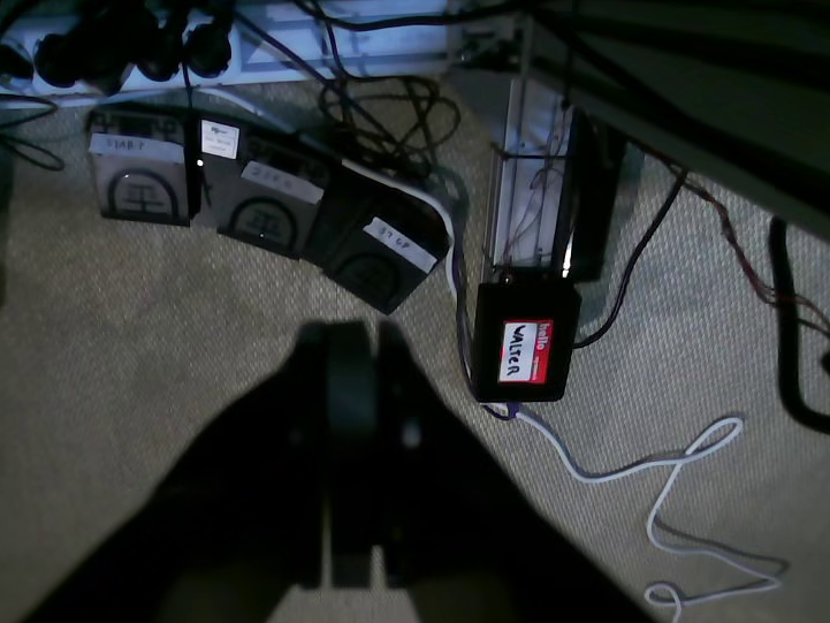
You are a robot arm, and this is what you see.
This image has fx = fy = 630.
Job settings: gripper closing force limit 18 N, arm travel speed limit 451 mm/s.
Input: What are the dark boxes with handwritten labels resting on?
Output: A woven, fabric-like surface
Input: Give me the width of the labelled black box at (526,342), please. Don't use digits.
Output: one hundred ten millimetres
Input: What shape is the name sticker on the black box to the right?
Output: Rectangular
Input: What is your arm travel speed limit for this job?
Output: My arm travel speed limit is 451 mm/s.
Input: how far is the item at (14,84) from the labelled black box at (526,342) in real life
Don't use digits.
Output: five hundred eighty-three millimetres
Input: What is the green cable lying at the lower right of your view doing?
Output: That cable is white, not green; it lies loosely curled.
